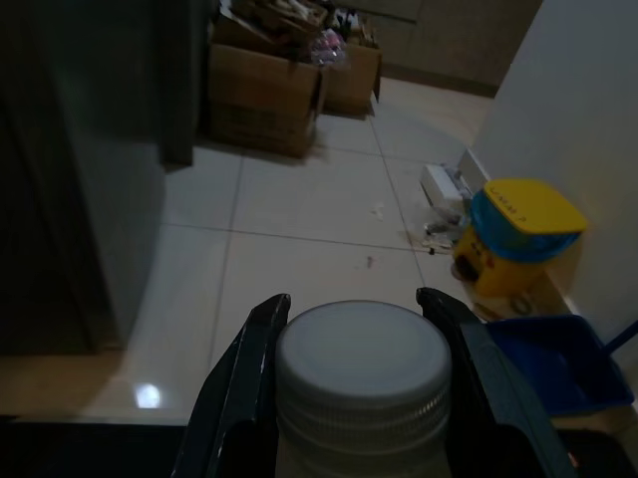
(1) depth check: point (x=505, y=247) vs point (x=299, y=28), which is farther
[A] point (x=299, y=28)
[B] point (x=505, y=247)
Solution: A
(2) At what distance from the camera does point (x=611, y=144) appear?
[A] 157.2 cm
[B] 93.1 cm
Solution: B
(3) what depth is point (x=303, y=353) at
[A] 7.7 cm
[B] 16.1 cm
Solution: A
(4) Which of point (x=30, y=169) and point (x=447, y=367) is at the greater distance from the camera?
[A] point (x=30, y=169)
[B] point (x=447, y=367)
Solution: A
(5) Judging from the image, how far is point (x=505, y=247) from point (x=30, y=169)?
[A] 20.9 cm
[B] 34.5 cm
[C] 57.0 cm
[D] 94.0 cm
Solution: D
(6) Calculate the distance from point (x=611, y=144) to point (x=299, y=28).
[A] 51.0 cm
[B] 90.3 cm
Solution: B
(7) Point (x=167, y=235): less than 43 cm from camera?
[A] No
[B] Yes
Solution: A
